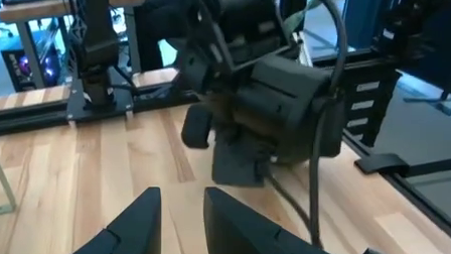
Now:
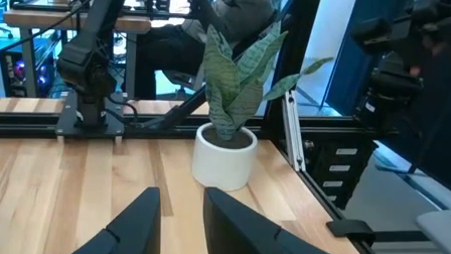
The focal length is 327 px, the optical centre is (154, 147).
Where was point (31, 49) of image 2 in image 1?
[32, 43]
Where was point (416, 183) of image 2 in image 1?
[450, 110]
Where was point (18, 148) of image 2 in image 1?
[33, 140]
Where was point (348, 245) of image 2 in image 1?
[380, 180]
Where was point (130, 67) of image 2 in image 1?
[132, 41]
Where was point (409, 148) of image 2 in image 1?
[437, 72]
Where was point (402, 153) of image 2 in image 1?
[430, 79]
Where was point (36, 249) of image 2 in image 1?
[65, 235]
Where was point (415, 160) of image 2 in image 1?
[446, 85]
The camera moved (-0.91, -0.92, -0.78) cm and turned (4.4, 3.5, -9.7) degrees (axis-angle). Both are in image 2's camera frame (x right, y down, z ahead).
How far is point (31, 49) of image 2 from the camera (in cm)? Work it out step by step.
Match in image 1: (32, 43)
Lens distortion: small
Without the rotation = (32, 43) rotated by (-4.4, -3.5, 9.7) degrees = (29, 47)
Disparity in x = 29 - 31 = -2 px, too small to triangulate
Depth ≈ 172.4 cm
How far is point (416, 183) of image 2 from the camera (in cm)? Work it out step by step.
Match in image 1: (450, 110)
Lens distortion: too large to triangulate
Depth ≈ 200.8 cm
